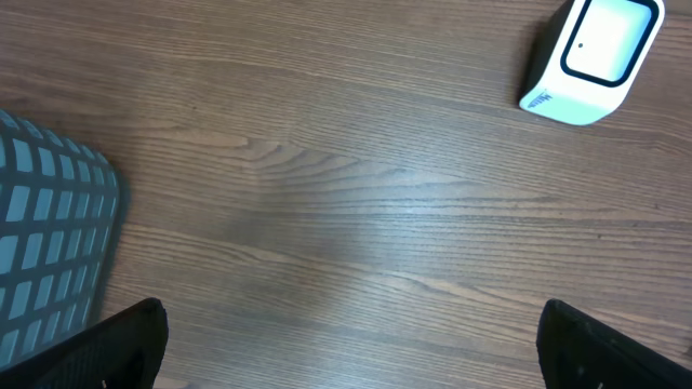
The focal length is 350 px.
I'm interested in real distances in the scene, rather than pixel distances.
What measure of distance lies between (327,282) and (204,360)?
0.162m

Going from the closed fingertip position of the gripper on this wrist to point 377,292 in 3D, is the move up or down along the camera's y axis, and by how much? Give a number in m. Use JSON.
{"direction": "down", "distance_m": 0.077}

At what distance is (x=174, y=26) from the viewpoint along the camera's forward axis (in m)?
0.416

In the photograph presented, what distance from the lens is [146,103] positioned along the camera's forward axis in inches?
16.10

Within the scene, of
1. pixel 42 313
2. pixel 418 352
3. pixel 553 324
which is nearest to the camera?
pixel 553 324

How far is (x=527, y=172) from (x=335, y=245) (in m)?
0.243

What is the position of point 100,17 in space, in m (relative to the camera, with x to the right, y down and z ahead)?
(-0.296, -0.213, 0.414)

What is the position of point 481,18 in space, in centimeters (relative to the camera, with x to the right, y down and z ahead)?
(16.4, -21.7, 42.7)

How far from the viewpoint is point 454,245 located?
1.340ft

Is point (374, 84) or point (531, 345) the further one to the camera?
point (374, 84)

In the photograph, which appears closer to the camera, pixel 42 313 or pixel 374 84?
pixel 42 313

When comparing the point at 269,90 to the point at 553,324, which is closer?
the point at 553,324

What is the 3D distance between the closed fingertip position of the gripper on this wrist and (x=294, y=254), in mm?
315

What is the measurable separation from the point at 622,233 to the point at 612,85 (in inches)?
7.00

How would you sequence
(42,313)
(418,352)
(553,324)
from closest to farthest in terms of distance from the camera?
(553,324), (42,313), (418,352)

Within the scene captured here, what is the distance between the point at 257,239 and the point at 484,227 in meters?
0.264

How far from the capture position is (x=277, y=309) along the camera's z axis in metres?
0.398

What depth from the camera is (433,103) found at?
419 millimetres

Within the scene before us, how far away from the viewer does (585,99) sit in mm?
365

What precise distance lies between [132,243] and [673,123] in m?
0.661

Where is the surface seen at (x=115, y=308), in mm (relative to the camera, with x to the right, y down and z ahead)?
(-264, 128, 394)

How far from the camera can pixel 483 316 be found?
404mm

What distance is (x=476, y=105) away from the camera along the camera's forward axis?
1.378 ft

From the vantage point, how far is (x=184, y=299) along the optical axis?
0.396 m

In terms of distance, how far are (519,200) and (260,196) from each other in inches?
12.00

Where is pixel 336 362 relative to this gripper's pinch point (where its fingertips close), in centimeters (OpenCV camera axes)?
(-1.2, 15.5, 30.1)

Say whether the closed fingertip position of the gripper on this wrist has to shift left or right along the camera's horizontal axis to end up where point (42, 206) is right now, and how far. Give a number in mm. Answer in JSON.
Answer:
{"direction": "left", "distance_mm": 228}
